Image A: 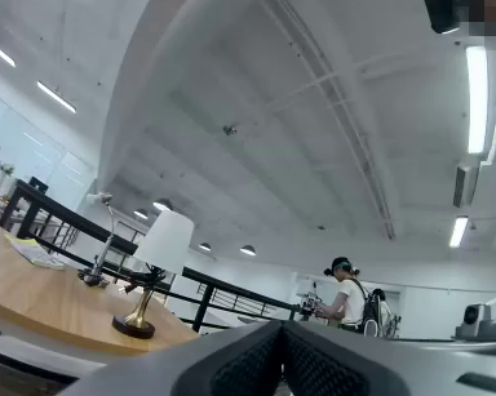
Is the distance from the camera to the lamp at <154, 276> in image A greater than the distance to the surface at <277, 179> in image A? no
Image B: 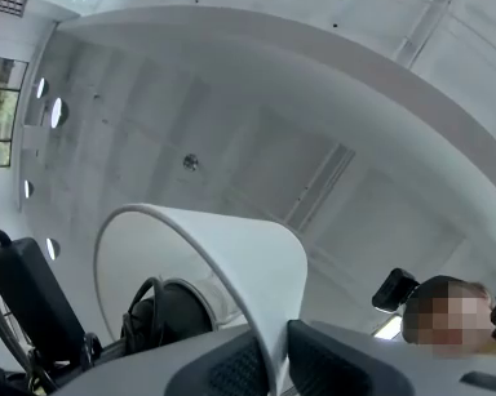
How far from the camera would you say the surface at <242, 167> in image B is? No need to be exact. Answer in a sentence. The image puts the surface at <242, 167> in image B at a depth of 2.7 metres.
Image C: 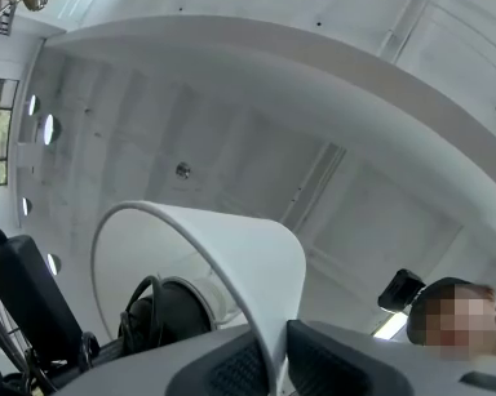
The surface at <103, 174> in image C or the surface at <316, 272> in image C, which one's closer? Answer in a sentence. Of the surface at <316, 272> in image C and the surface at <103, 174> in image C, the lower depth value goes to the surface at <316, 272> in image C.
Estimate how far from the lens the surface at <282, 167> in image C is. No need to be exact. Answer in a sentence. From the lens, the surface at <282, 167> in image C is about 2.3 metres away.
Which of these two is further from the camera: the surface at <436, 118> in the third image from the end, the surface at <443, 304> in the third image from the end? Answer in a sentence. Looking at the surface at <436, 118> in the third image from the end and the surface at <443, 304> in the third image from the end, the one further back is the surface at <443, 304> in the third image from the end.
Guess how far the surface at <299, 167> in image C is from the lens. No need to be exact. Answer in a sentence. From the lens, the surface at <299, 167> in image C is about 2.2 metres away.
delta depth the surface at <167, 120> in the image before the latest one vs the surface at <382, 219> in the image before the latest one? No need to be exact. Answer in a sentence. Seen from the camera, the surface at <167, 120> in the image before the latest one lies further off than the surface at <382, 219> in the image before the latest one by about 1.4 metres.
